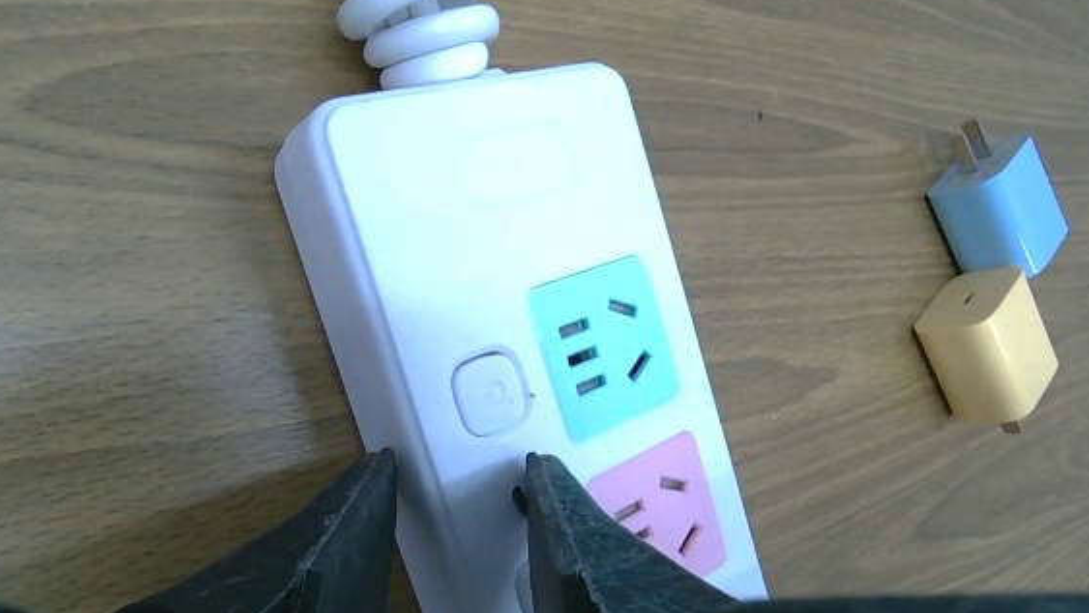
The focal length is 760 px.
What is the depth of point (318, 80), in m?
0.165
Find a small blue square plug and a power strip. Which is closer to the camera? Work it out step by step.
Small blue square plug: at (993, 200), depth ≈ 26.9 cm
Power strip: at (476, 219), depth ≈ 14.8 cm
Depths: 14.8 < 26.9
Closer: power strip
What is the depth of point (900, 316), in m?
0.275
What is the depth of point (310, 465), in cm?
15.8
